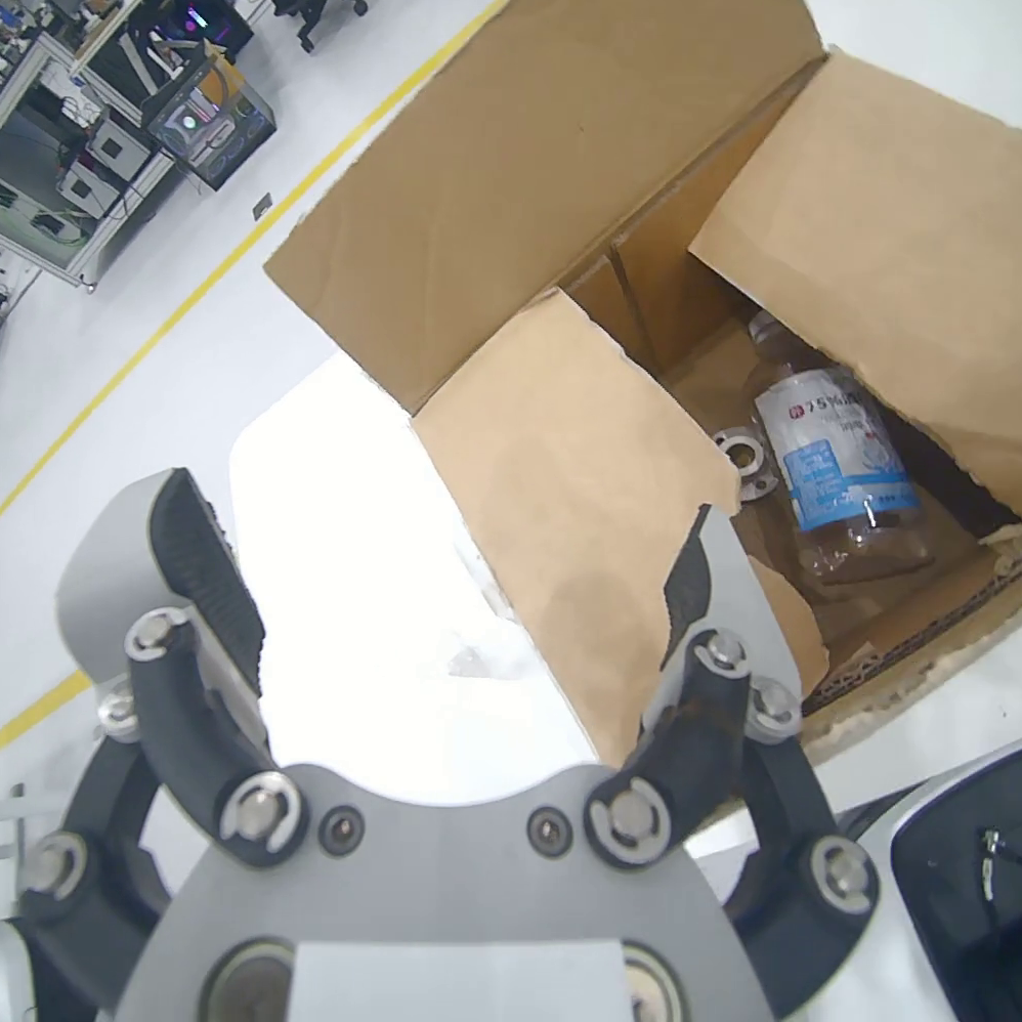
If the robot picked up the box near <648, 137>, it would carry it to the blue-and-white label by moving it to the right in the frame.
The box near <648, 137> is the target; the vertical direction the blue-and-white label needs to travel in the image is up.
